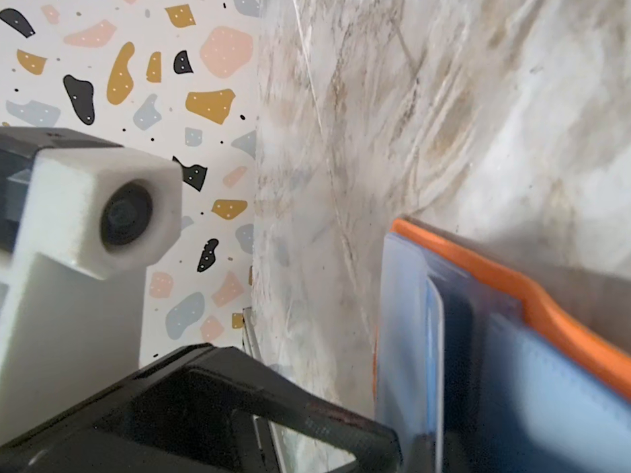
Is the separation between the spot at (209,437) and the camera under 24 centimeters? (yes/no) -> Yes
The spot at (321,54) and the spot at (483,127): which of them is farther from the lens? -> The spot at (321,54)
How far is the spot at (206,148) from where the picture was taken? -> 61.1 centimeters
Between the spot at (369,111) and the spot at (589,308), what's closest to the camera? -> The spot at (589,308)
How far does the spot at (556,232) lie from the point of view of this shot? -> 8.1 centimeters
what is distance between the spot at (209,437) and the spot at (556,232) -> 14.2 centimeters
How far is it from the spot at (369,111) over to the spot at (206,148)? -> 45.7 centimeters
